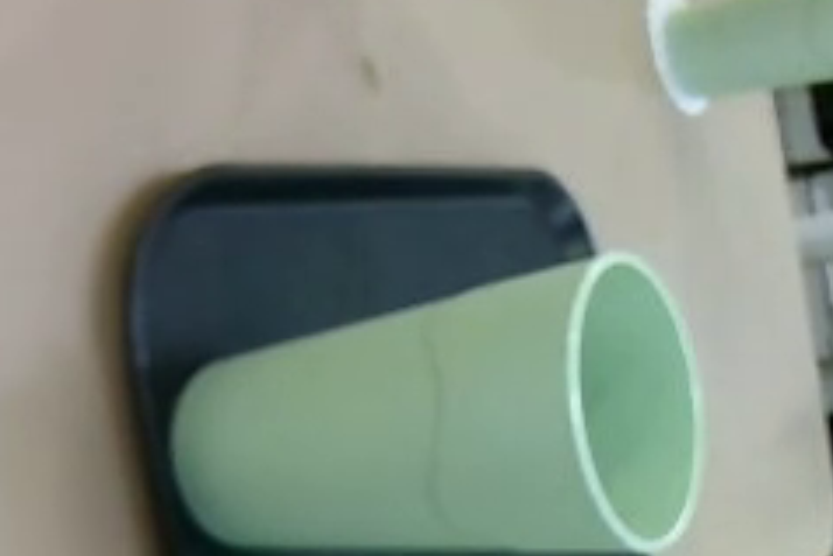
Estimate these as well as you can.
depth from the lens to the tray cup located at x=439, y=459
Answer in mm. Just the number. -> 351
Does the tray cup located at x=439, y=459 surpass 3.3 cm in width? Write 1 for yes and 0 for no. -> 1
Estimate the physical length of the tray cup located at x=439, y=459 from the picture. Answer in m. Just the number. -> 0.172
